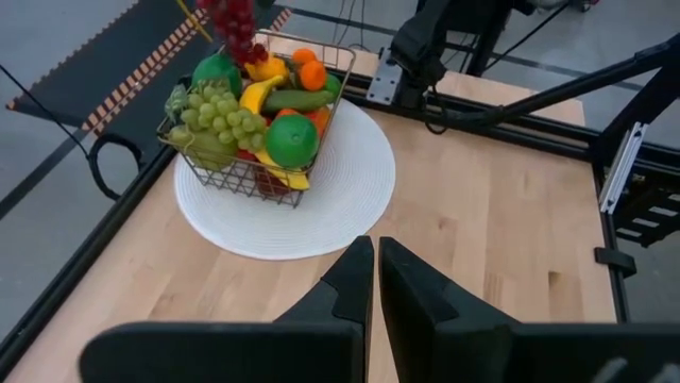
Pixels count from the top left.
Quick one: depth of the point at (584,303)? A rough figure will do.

0.5 meters

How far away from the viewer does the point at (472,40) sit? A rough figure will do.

1.9 meters

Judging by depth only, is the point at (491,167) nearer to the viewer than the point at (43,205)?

Yes

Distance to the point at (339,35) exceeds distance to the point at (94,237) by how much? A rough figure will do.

1.8 meters

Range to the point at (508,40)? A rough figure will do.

2.4 meters

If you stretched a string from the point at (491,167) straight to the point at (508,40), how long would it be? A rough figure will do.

2.3 meters

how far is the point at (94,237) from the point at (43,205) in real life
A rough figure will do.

1.4 meters

